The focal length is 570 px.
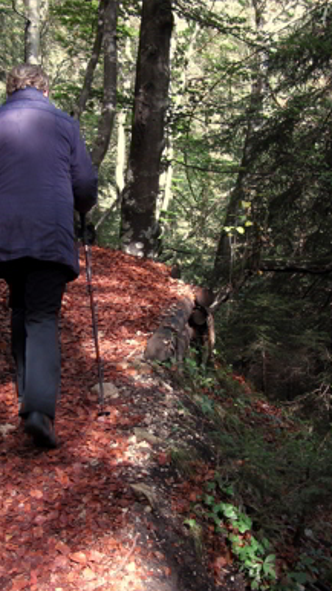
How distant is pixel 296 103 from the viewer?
388 inches

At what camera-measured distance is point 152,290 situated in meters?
6.99

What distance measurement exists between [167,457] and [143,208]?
217 inches

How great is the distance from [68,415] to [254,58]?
842 centimetres

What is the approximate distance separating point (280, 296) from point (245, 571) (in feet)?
23.7

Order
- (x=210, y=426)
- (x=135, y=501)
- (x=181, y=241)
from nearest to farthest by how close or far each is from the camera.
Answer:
(x=135, y=501) → (x=210, y=426) → (x=181, y=241)

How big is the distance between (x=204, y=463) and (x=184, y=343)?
2.10 meters

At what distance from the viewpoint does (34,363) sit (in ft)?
11.3

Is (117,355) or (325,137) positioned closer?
(117,355)

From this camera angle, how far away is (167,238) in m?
21.8

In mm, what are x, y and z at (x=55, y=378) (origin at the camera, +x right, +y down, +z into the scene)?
(-694, 526, 3517)

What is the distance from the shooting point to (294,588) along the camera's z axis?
133 inches

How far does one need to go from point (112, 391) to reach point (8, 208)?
1738 millimetres

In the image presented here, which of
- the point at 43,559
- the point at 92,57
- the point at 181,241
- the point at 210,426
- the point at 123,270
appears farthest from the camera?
the point at 181,241

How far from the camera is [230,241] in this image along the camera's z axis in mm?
9197

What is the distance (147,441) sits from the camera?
3833 mm

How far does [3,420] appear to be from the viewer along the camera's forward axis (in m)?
3.91

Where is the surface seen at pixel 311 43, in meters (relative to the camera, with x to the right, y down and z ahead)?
(2.19, -3.80, 9.05)

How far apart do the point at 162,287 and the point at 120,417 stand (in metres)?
3.27

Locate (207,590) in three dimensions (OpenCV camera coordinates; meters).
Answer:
(0.22, 1.56, 2.93)

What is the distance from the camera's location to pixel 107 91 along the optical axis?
10.9m

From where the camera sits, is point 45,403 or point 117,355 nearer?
point 45,403

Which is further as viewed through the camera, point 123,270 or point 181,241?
point 181,241
